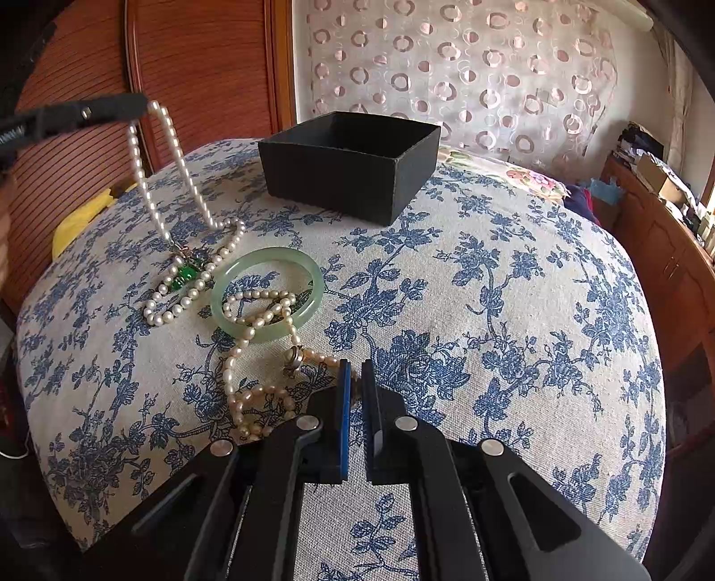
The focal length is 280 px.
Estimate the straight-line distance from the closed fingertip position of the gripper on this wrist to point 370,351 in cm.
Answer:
1.6

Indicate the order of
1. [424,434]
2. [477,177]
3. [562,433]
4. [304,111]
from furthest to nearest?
[304,111]
[477,177]
[562,433]
[424,434]

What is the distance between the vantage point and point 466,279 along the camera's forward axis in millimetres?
171

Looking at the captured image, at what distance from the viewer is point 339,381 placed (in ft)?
0.333

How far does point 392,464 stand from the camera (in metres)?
0.069

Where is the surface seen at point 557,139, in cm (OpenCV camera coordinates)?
(139.9, -112.6, 127.8)

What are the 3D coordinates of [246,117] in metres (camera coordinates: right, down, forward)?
(-0.495, -0.835, 0.972)

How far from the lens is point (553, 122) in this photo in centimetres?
120.8

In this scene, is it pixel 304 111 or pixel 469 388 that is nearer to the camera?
pixel 469 388

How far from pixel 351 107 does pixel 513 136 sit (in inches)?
48.93

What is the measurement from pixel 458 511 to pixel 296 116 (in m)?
2.607

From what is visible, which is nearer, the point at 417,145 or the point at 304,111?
the point at 417,145

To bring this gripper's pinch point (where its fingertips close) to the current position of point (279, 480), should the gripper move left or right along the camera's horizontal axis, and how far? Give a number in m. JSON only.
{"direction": "left", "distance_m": 0.020}

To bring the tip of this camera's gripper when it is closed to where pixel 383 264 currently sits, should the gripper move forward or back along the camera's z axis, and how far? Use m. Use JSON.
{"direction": "forward", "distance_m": 0.049}

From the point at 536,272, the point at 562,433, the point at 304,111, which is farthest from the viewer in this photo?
the point at 304,111

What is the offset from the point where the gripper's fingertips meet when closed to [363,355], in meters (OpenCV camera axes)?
(0.003, -0.009, 0.008)

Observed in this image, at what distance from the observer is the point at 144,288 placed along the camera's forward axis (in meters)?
0.169

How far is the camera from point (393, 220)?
8.08 inches

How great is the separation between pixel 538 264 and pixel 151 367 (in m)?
0.280

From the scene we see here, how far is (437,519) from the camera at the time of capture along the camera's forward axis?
0.044 m

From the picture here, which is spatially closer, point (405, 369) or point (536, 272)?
point (405, 369)

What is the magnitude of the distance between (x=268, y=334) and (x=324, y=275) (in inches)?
2.13

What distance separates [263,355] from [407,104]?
83.65 inches

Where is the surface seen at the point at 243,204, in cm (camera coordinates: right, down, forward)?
(-10.7, -9.3, 23.6)

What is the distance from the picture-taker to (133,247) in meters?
0.204

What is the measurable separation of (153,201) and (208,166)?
0.100m

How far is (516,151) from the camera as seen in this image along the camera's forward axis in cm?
152.0
